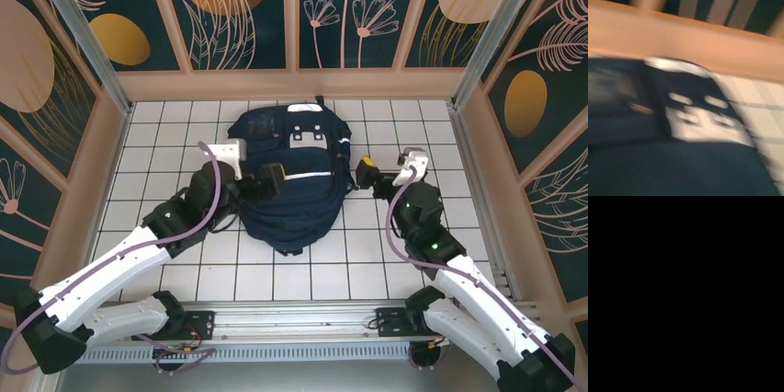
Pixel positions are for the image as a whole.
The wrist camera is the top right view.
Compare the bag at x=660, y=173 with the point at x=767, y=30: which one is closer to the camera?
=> the bag at x=660, y=173
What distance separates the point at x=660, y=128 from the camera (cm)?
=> 33.6 centimeters
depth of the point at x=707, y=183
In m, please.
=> 0.300 meters
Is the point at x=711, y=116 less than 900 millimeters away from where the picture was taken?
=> yes
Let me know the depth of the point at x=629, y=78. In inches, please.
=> 15.8 inches
